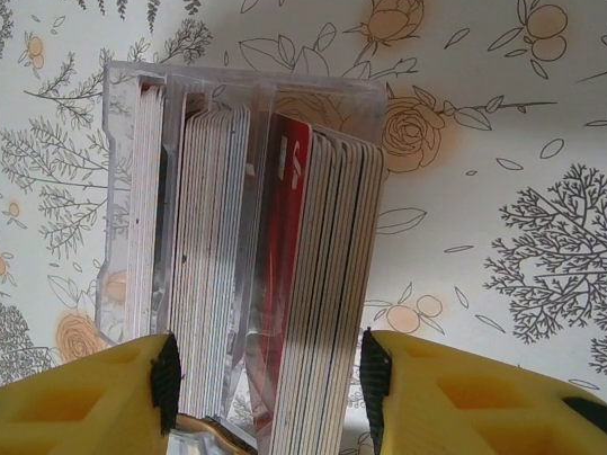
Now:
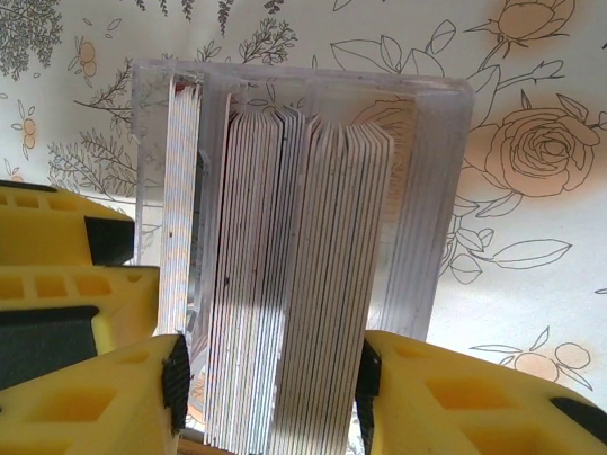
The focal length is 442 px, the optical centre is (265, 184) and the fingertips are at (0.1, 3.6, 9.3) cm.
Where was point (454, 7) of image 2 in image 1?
[334, 12]
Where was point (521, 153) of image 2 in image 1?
[388, 135]
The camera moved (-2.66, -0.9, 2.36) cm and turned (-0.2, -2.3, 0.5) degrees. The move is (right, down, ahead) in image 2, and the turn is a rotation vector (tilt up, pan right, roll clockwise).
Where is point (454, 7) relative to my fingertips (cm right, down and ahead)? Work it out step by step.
In image 1: (334, 12)
Lens distortion: small
Without the rotation = (334, 12) rotated by (0.2, 2.3, -0.5) degrees = (351, 8)
Parallax in x = 351 - 454 = -103 px
Pixels from centre = 351 - 265 = 86 px
Depth = (focal length × move right - pixels from centre × move ahead) / parallax = (442 × (-2.66) - 86 × 2.36) / (-103) = (-1175.72 - 202.96) / (-103) = -1378.68 / (-103) = 13.4 cm
Right of the camera = (x - centre x) × depth / focal length = (454 - 265) × 13.4 / 442 = 5.7 cm
Down from the camera = (y - centre y) × depth / focal length = (7 - 184) × 13.4 / 442 = -5.4 cm
Offset = (right, down, depth) - fingertips = (5.7, -5.4, 13.4) - (0.1, 3.6, 9.3) = (5.6, -9.0, 4.1) cm
Would the fingertips close on that exact spot? no
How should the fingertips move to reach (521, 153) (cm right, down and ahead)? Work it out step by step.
In image 1: (388, 135)
Lens distortion: small
Without the rotation = (388, 135) rotated by (0.2, 2.3, -0.5) degrees = (407, 132)
Parallax in x = 407 - 521 = -114 px
Pixels from centre = 407 - 265 = 142 px
Depth = (focal length × move right - pixels from centre × move ahead) / parallax = (442 × (-2.66) - 142 × 2.36) / (-114) = (-1175.72 - 335.12) / (-114) = -1510.84 / (-114) = 13.3 cm
Right of the camera = (x - centre x) × depth / focal length = (521 - 265) × 13.3 / 442 = 7.7 cm
Down from the camera = (y - centre y) × depth / focal length = (153 - 184) × 13.3 / 442 = -0.9 cm
Offset = (right, down, depth) - fingertips = (7.7, -0.9, 13.3) - (0.1, 3.6, 9.3) = (7.6, -4.5, 4.0) cm
Would the fingertips close on that exact spot? no
